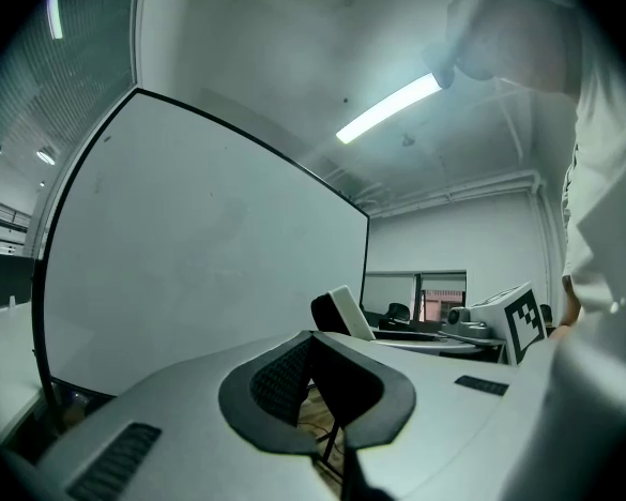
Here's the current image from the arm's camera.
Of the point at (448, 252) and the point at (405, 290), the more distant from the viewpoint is the point at (405, 290).
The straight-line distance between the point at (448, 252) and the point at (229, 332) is 289.2cm.
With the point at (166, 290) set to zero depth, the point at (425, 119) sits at 90.0cm.
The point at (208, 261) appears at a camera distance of 39.0cm.
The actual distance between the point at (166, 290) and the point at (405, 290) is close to 302.5cm.
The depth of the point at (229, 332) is 40.6cm.
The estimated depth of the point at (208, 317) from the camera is 37.3cm.
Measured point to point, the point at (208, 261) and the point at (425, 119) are 218.7cm apart.
